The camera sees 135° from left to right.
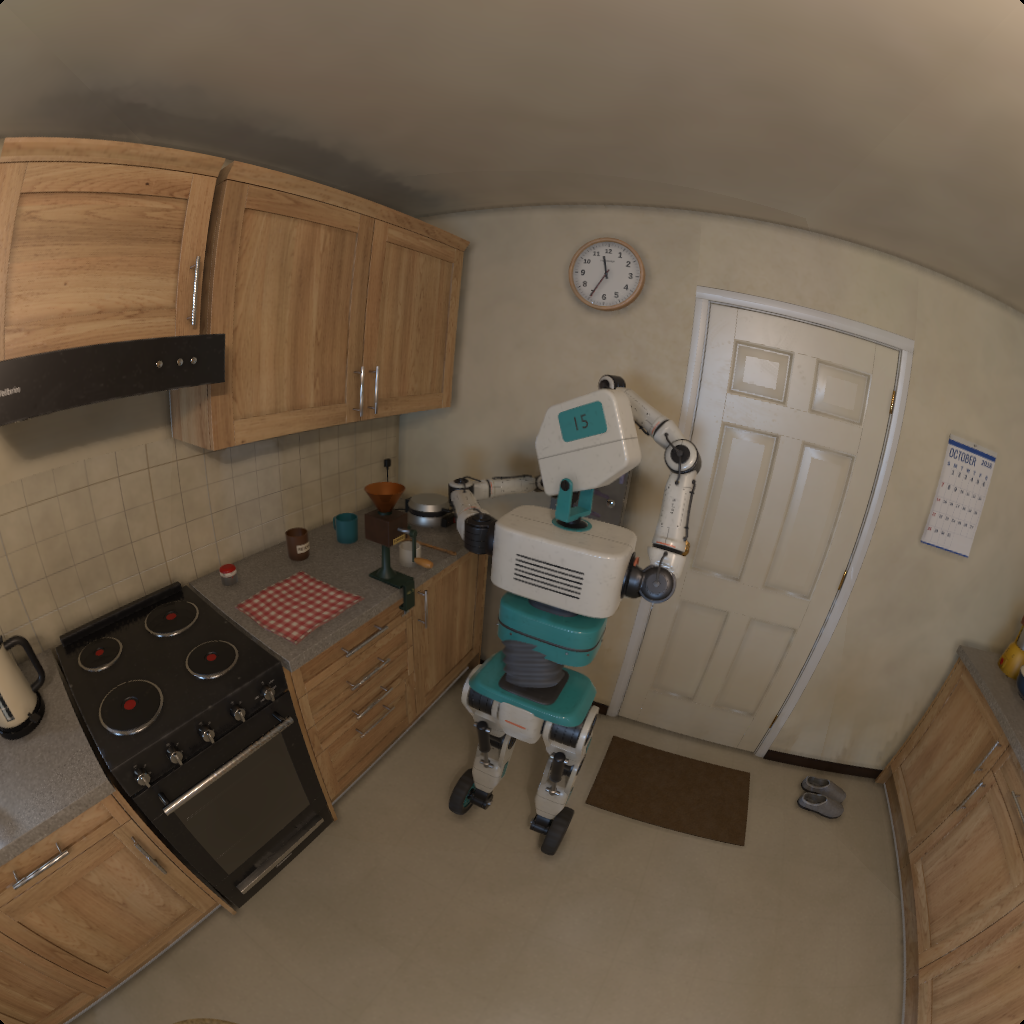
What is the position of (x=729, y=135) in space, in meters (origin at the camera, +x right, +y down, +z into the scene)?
(0.544, -0.941, 0.697)

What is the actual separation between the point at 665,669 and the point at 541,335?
1.610 meters

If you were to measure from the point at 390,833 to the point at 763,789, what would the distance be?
5.588ft

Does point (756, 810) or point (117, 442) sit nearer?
point (117, 442)

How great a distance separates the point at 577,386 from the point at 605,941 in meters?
2.118

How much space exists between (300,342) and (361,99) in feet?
2.381

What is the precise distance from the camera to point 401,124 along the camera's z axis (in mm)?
844

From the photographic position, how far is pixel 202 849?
71.3 cm

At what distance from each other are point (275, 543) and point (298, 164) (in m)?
1.447

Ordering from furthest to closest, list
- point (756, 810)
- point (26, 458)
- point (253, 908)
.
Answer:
point (756, 810), point (253, 908), point (26, 458)

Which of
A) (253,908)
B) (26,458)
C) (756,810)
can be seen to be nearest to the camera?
(26,458)

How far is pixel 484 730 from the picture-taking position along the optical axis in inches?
47.88

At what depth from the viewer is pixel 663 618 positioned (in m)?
1.820

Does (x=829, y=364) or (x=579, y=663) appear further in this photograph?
(x=829, y=364)

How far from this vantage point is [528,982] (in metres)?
0.798

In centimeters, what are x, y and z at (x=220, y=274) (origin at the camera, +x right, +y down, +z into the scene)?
(-73.0, -59.5, 80.2)

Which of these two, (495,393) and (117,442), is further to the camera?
(495,393)

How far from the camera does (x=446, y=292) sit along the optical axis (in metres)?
1.681

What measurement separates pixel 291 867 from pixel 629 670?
67.93 inches

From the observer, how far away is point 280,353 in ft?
3.501

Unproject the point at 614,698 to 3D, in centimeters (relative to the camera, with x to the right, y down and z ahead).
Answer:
(52.2, 94.9, 203.2)

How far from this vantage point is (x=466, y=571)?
1.936 m

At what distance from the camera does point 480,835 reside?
137.5 cm
